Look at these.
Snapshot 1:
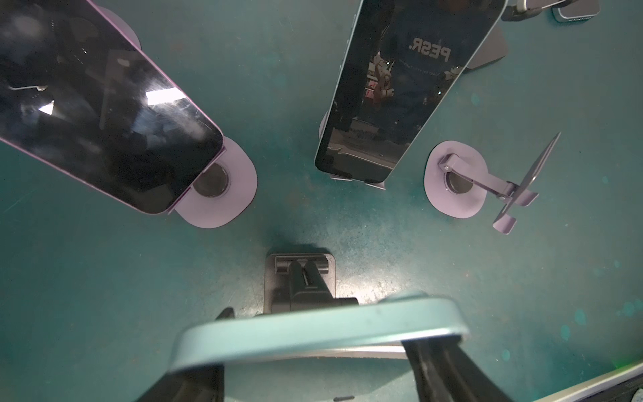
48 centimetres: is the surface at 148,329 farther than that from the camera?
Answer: No
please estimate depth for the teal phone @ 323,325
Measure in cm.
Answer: 4.8 centimetres
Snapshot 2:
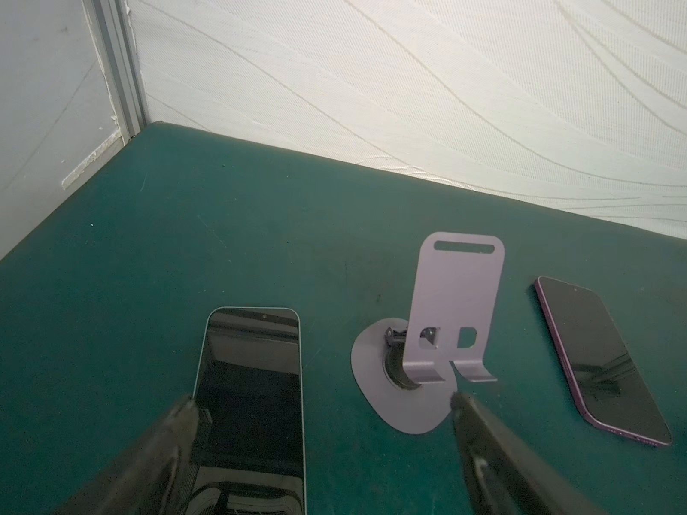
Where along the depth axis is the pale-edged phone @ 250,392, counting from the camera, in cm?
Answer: 19.8 centimetres
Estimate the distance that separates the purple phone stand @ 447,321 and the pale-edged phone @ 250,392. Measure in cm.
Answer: 13.8 centimetres
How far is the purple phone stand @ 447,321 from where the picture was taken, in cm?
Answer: 18.4 centimetres
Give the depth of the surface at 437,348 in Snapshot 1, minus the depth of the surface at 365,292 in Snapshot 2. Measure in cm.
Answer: -21.6 centimetres
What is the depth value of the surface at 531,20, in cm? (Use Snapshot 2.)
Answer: 33.0 centimetres
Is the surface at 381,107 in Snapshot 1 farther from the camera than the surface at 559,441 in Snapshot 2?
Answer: No
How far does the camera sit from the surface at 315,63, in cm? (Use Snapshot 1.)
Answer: 25.2 centimetres
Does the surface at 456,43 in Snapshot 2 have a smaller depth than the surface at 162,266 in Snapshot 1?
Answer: No
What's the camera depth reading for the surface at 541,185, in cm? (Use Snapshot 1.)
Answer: 28.3 centimetres
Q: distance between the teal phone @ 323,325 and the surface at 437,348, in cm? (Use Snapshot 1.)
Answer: 4.5 centimetres
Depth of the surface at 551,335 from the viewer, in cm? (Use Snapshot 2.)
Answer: 31.1 centimetres
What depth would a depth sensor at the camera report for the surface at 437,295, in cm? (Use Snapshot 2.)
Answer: 17.8 centimetres
